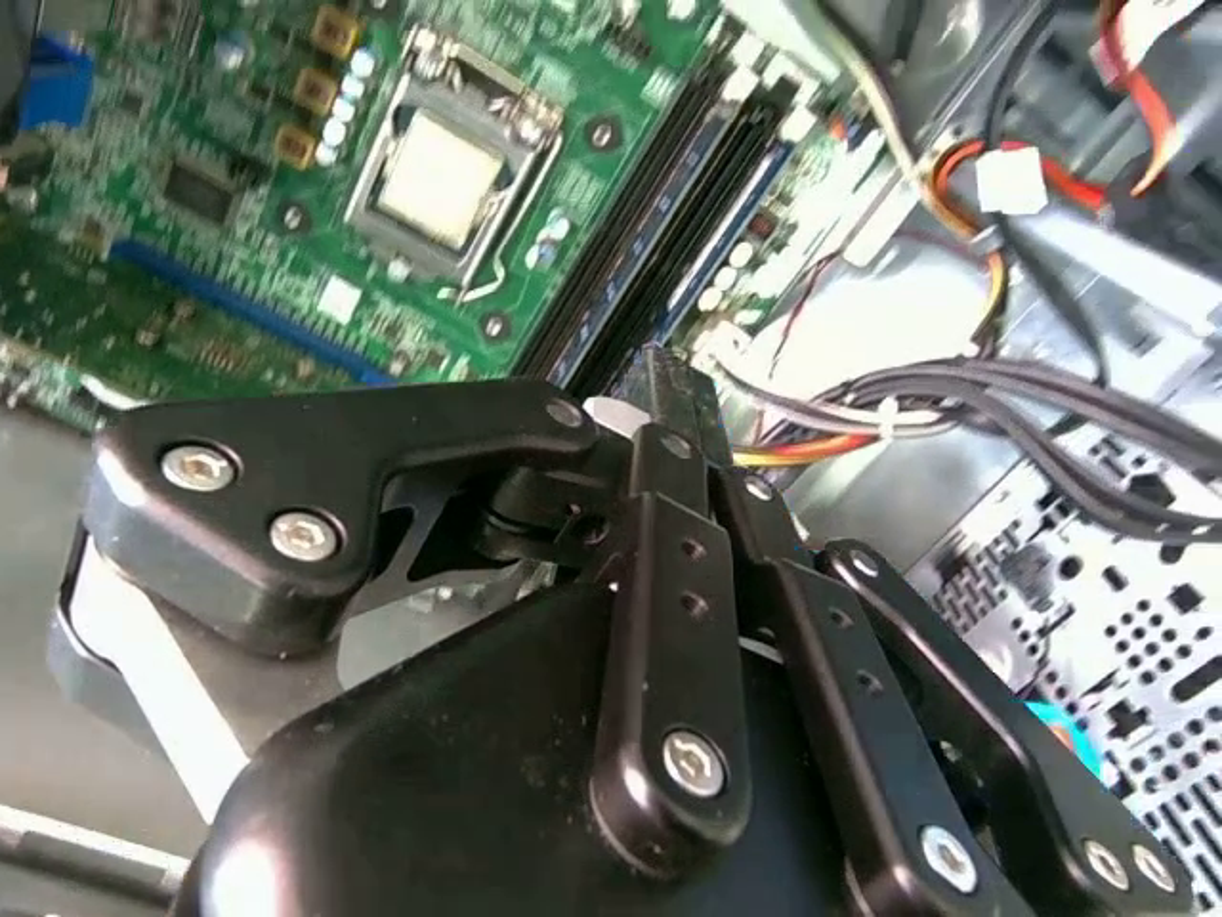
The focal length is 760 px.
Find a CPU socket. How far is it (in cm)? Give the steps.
Location: (455, 163)
Edges: (403, 258), (498, 69)
Size in pixels = sqrt((498 - 403)^2 + (258 - 69)^2) = 212 px
True size ≈ 6.7 cm
Depth = focal length * true size / size in pixels = 760 * 6.7 / 212 = 24.0 cm
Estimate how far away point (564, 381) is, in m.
0.253
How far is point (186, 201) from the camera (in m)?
0.246
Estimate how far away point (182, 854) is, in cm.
18.6
